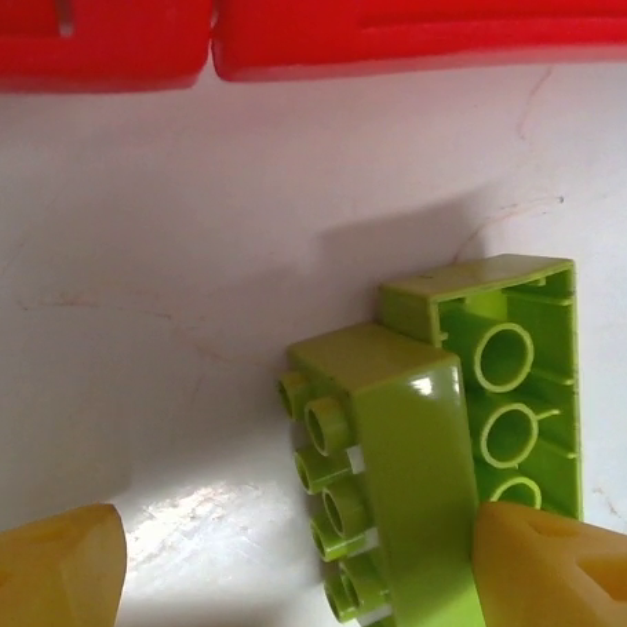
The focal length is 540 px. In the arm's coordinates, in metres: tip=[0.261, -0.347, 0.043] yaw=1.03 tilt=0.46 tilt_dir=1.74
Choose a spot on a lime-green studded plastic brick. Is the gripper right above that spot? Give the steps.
Lime-green studded plastic brick: at (376, 396)
Going straight down, the gripper lands at: (260, 482)
Gap right in the picture ≈ 0.010 m
Gap up in the picture ≈ 0.026 m
Picture right, in the arm's axes = (cos(yaw), sin(yaw)) = (cos(1.03), sin(1.03)) = (0.515, 0.857)
Picture up, in the arm's axes = (-sin(yaw), cos(yaw)) = (-0.857, 0.515)
Move = gap right × picture right + gap up × picture up = 0.010 × (0.515, 0.857) + 0.026 × (-0.857, 0.515) = (-0.017, 0.022) m
Target = tip + move = (0.261, -0.347) + (-0.017, 0.022) = (0.244, -0.325) m
Distance to move = √((-0.017)² + 0.022²) = 0.028 m
Lined up (within 0.02 m)? 0.028 ≥ 0.02, so no
